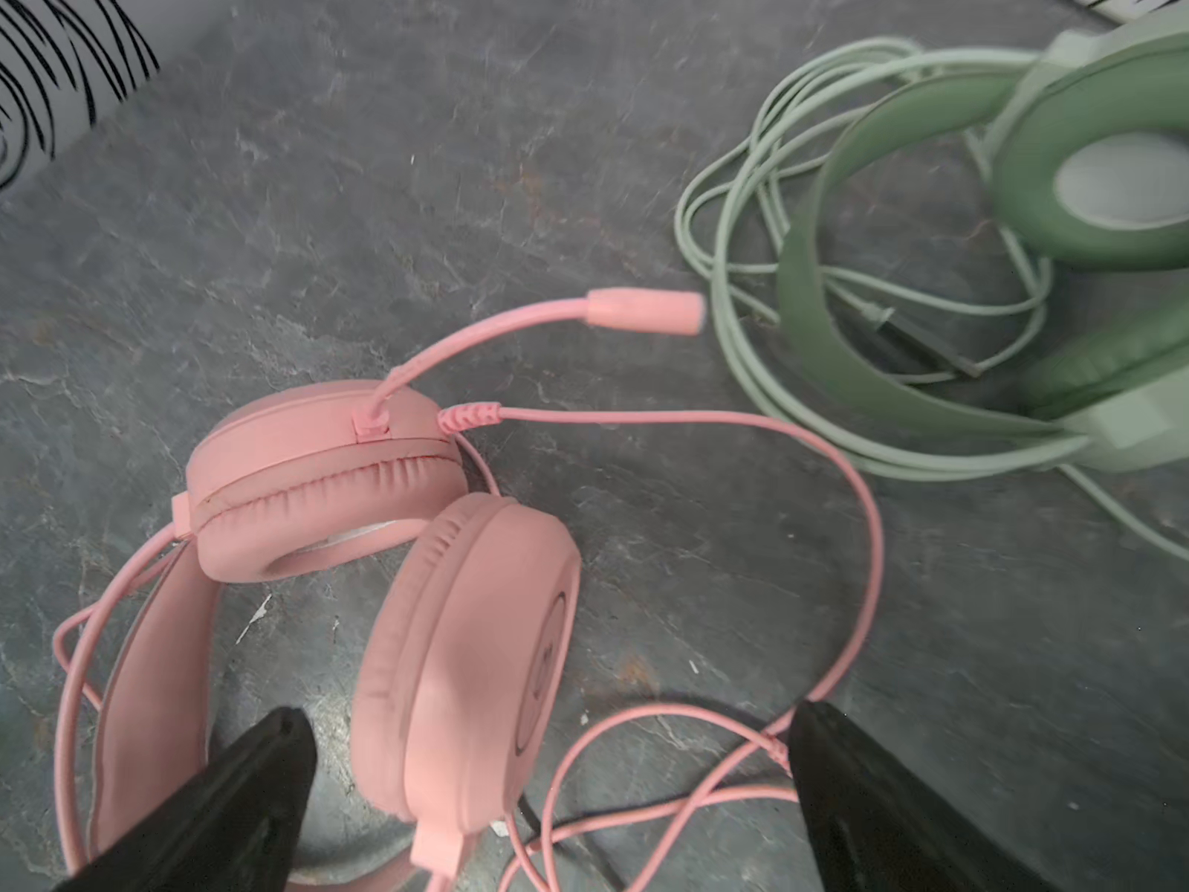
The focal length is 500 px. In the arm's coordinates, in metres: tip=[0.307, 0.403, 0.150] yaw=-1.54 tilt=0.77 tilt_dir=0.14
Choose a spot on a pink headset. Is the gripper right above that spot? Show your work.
Pink headset: at (324, 475)
Where the gripper would land: (576, 654)
Offset right in the picture ≈ -0.075 m
Offset up in the picture ≈ 0.058 m
Picture right, in the arm's axes = (cos(yaw), sin(yaw)) = (cos(-1.54), sin(-1.54)) = (0.031, -1.000)
Picture up, in the arm's axes = (-sin(yaw), cos(yaw)) = (1.000, 0.031)
Move = offset right · picture right + offset up · picture up = -0.075 · (0.031, -1.000) + 0.058 · (1.000, 0.031) = (0.056, 0.077) m
New position = tip + move = (0.307, 0.403) + (0.056, 0.077) = (0.363, 0.480) m
Distance to move = √(0.056² + 0.077²) = 0.095 m
Lined up (within 0.02 m)? 0.095 ≥ 0.02, so no
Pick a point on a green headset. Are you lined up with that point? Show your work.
Green headset: at (1126, 143)
Where the gripper would land: (576, 654)
Offset right in the picture ≈ 0.225 m
Offset up in the picture ≈ 0.182 m
Picture right, in the arm's axes = (cos(yaw), sin(yaw)) = (cos(-1.54), sin(-1.54)) = (0.031, -1.000)
Picture up, in the arm's axes = (-sin(yaw), cos(yaw)) = (1.000, 0.031)
Move = offset right · picture right + offset up · picture up = 0.225 · (0.031, -1.000) + 0.182 · (1.000, 0.031) = (0.189, -0.219) m
New position = tip + move = (0.307, 0.403) + (0.189, -0.219) = (0.496, 0.184) m
Distance to move = √(0.189² + (-0.219)²) = 0.289 m
Lined up (within 0.02 m)? 0.289 ≥ 0.02, so no
